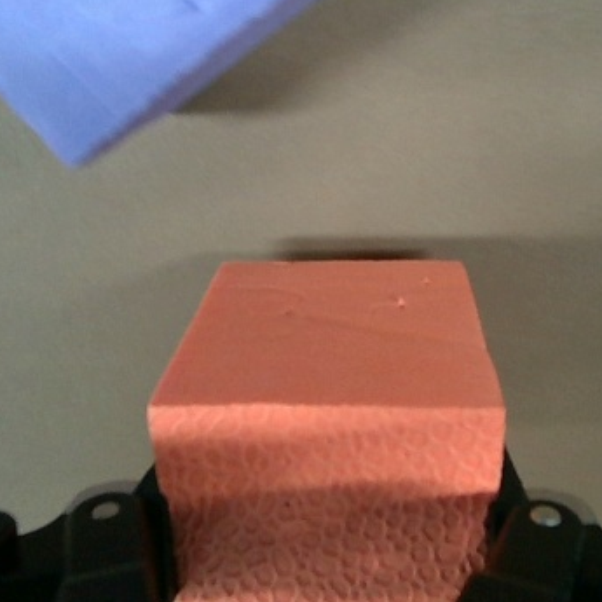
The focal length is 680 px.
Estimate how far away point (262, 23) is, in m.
0.116
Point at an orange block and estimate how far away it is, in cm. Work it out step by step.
Pixel: (327, 407)
Opposite edges: (154, 442), (503, 442)
Apparent span = 503 - 154 = 349 px
True span ≈ 6.1 cm
Depth = focal length × true span / apparent span = 680 × 6.1 / 349 = 11.9 cm
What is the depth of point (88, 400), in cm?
20.5
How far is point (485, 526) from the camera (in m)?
0.123
